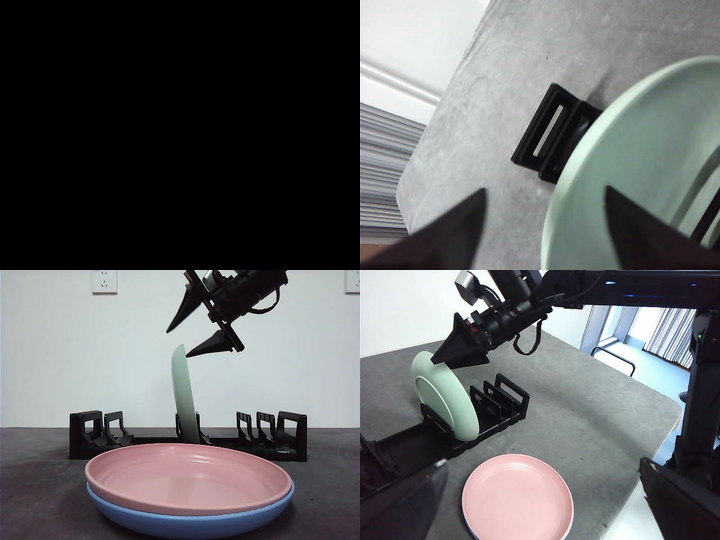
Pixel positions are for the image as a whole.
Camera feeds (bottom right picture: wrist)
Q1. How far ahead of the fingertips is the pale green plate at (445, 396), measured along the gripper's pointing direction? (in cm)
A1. around 31.1 cm

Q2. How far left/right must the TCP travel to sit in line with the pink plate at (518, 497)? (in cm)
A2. left by 5.1 cm

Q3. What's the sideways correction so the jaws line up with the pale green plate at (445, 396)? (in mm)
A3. left by 171 mm

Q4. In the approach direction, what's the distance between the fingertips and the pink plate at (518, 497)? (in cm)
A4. around 29.5 cm

